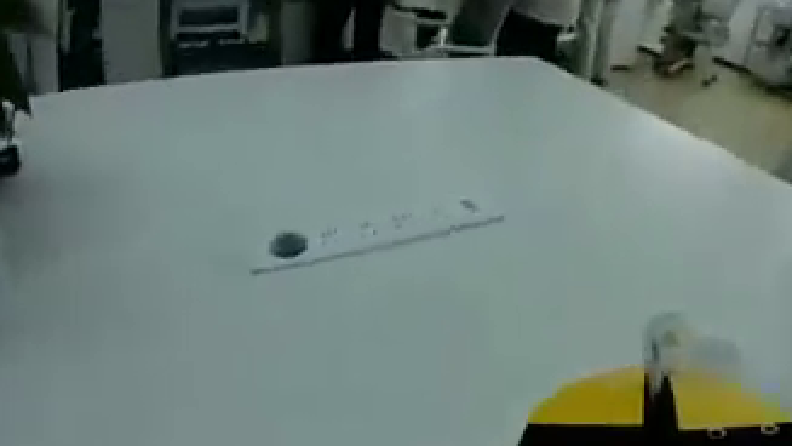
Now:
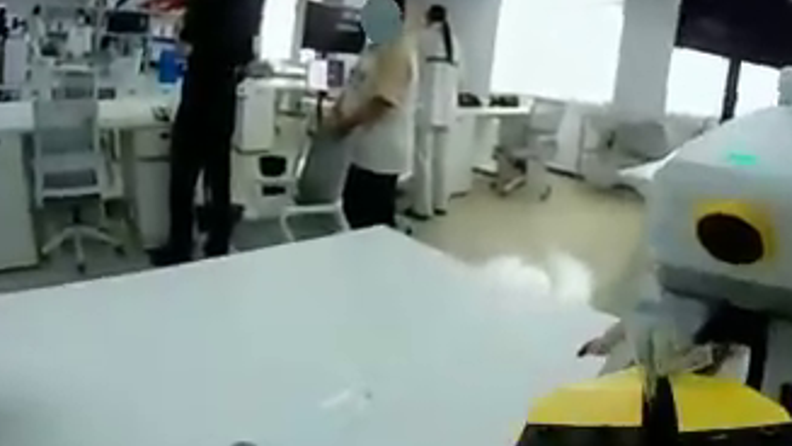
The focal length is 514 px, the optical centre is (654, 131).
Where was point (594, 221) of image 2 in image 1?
[757, 114]
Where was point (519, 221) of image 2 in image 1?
[680, 101]
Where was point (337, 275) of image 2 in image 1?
[472, 90]
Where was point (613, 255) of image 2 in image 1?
[775, 147]
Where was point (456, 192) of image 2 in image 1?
[618, 65]
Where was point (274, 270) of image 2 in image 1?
[401, 78]
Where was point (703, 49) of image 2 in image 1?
out of view
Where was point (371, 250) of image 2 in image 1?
[516, 75]
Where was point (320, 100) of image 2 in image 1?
out of view
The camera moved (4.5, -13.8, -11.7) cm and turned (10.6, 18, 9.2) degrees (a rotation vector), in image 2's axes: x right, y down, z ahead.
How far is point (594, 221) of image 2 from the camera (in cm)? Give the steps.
Match in image 1: (757, 114)
Lens distortion: small
Corrected for the turn = (757, 114) rotated by (-10.6, -18, -9.2) degrees = (598, 206)
Parallax in y = 206 - 221 = -15 px
Pixels from centre = 206 - 131 = 75 px
Depth = (focal length × move down - pixels from centre × move ahead) / parallax = (514 × (-13.8) - 75 × (-11.7)) / (-15) = (-7093.2 - (-877.5)) / (-15) = -6215.7 / (-15) = 414.4 cm
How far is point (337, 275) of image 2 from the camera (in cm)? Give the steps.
Match in image 1: (472, 90)
Lens distortion: too large to triangulate
Estimated depth ≈ 89.0 cm
